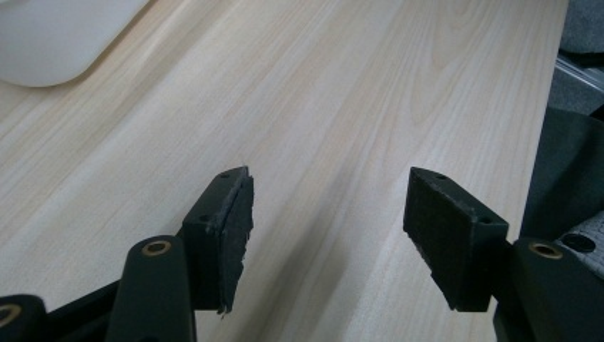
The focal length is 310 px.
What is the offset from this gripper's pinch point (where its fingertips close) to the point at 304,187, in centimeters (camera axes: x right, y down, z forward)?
(-0.9, 0.0, 3.0)

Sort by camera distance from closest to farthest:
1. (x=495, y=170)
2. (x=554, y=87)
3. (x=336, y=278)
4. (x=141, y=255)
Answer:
(x=141, y=255) < (x=336, y=278) < (x=495, y=170) < (x=554, y=87)

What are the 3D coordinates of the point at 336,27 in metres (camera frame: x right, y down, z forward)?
(0.020, -0.084, 0.180)

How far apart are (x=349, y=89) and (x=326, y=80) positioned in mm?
13

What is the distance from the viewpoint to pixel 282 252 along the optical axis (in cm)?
13.3

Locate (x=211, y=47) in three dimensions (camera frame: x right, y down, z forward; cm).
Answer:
(-4.7, -6.5, 16.1)

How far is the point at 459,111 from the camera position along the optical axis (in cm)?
17.3

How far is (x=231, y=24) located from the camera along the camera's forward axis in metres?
0.168

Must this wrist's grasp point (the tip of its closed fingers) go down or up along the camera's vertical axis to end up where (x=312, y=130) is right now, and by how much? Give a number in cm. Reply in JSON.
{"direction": "up", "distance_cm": 2.8}

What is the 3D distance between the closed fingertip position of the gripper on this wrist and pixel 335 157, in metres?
0.041

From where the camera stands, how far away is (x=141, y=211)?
12.9 centimetres

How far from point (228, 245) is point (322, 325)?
7.3 centimetres

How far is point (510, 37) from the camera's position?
0.658 feet

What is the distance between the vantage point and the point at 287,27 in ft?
0.570

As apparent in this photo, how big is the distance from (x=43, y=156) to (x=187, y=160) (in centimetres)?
5.9

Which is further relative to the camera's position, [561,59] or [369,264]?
[561,59]

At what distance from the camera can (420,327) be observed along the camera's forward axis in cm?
13.1

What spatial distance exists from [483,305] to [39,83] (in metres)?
0.186

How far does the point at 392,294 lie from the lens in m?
0.134

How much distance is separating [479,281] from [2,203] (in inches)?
6.63

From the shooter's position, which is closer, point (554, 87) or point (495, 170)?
point (495, 170)

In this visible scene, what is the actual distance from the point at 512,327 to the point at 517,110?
0.161 meters

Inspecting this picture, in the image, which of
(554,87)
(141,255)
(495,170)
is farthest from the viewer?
(554,87)

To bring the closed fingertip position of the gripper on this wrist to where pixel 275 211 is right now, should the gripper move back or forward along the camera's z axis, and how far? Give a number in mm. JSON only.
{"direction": "forward", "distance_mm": 24}

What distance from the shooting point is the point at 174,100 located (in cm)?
14.8

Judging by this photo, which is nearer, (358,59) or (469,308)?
(469,308)

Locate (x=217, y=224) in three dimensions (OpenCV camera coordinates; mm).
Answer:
(-19, 12, 68)
